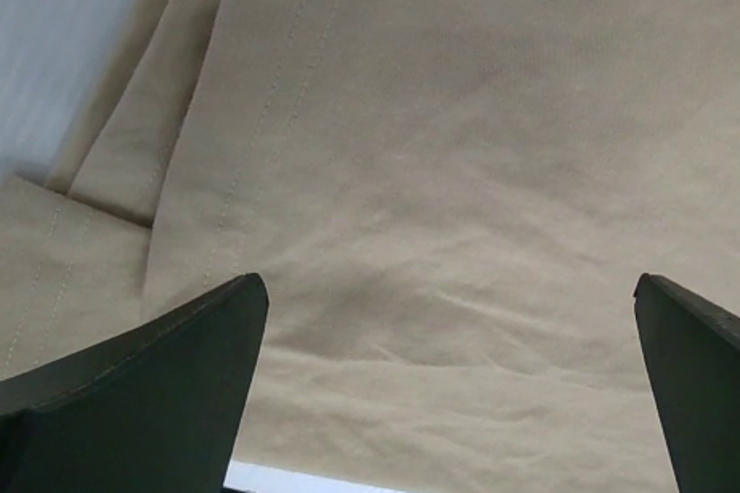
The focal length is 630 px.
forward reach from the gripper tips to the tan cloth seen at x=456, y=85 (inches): 1.6
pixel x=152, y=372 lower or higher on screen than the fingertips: lower
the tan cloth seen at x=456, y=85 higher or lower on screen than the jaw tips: higher
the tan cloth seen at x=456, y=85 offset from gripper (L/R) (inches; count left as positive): -0.2
